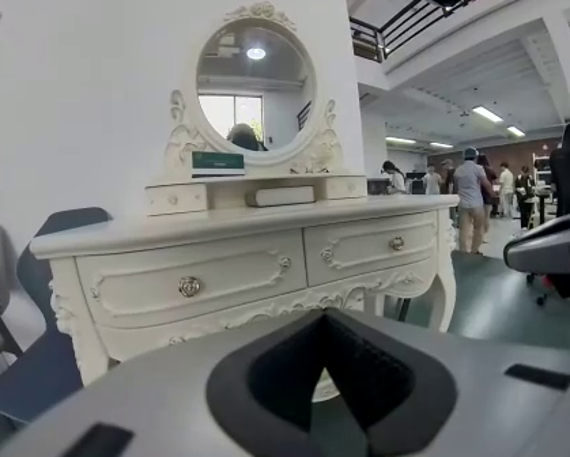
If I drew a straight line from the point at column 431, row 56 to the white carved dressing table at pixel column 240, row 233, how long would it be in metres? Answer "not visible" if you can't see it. 2.823 m
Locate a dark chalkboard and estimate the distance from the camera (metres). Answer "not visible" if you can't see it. not visible
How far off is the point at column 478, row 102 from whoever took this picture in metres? 2.256 m
